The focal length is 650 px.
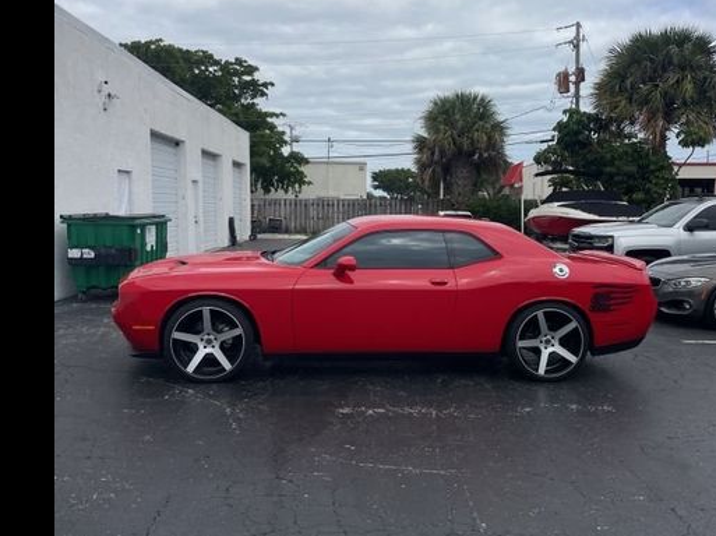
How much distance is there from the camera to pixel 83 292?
31.9ft

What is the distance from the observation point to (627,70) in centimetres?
1909

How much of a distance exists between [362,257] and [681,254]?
681 centimetres

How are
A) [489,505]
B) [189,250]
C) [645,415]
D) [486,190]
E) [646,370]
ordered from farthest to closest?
[486,190], [189,250], [646,370], [645,415], [489,505]

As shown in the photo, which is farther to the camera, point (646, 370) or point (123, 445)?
point (646, 370)

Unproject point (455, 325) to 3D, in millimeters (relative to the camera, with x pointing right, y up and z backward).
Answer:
(803, -475, -5286)

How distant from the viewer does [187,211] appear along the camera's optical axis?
1658 cm

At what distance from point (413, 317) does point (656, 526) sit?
255cm

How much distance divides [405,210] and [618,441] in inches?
929

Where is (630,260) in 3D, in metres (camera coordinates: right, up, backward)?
(2.59, 0.07, -6.03)

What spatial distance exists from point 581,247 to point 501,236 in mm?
6331

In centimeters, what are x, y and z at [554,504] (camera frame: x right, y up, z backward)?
(100, -120, -327)

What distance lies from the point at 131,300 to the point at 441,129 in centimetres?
2159

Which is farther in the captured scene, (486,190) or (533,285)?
(486,190)

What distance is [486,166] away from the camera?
2555cm

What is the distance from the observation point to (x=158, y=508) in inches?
128

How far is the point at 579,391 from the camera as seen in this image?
5.21 m

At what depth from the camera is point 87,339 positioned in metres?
7.12

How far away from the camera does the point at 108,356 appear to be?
20.9 ft

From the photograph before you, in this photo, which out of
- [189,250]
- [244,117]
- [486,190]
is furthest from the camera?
[244,117]

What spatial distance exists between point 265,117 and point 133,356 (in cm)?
2980

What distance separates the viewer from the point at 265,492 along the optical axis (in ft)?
11.2

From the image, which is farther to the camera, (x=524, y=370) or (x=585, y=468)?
(x=524, y=370)
